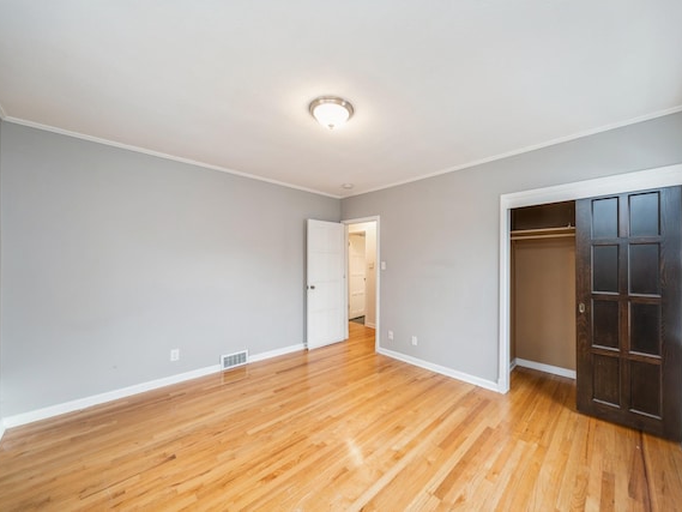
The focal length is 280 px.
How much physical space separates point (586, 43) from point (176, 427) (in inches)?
149

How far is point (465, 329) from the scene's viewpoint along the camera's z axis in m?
3.23

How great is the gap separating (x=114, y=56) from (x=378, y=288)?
352 centimetres

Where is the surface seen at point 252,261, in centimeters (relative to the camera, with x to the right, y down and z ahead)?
(-119, 8, 385)

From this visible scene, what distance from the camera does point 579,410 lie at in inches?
96.5

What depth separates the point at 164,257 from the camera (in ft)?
10.4

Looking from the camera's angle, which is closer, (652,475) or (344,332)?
(652,475)

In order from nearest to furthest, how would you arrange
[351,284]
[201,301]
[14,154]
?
[14,154] → [201,301] → [351,284]

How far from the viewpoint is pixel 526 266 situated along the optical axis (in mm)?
3501

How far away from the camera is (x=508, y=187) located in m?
2.89

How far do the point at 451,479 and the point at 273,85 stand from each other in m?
2.79

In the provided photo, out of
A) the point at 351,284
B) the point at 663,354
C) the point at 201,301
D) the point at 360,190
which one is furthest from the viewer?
the point at 351,284

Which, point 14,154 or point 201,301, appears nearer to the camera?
point 14,154

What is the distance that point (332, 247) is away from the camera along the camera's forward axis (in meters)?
4.66

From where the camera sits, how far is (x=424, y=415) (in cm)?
251

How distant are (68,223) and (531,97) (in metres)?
3.96

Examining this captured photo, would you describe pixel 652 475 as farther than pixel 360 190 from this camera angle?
No

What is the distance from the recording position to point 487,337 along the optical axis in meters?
3.05

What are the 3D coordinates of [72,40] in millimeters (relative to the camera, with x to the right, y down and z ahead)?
(-1420, -1145, 1541)

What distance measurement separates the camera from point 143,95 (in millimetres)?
2028

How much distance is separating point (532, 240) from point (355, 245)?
159 inches

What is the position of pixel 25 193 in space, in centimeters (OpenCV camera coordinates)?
(-266, -53, 247)

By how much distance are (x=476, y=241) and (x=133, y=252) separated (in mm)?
3665
